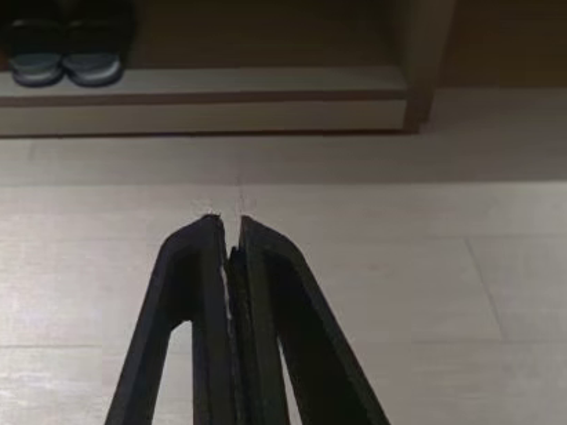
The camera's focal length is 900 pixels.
In the real scene, the point at (x=279, y=60) and the point at (x=392, y=195) are separated by 30 cm, point to point.
The camera sees the point at (x=482, y=374) at a depth of 104 cm.
From the viewpoint of this photo, the point at (x=349, y=273) is 116 cm away.
The distance separating the point at (x=286, y=46) and the point at (x=4, y=61) is roughly 45 cm.
In the real scene, the point at (x=484, y=244) and the point at (x=349, y=273) are separated by 20 cm, point to point.
Comparing the point at (x=484, y=244) and the point at (x=286, y=46), the smaller distance from the camera belongs to the point at (x=484, y=244).
The picture puts the point at (x=279, y=60) at a depth of 145 cm.
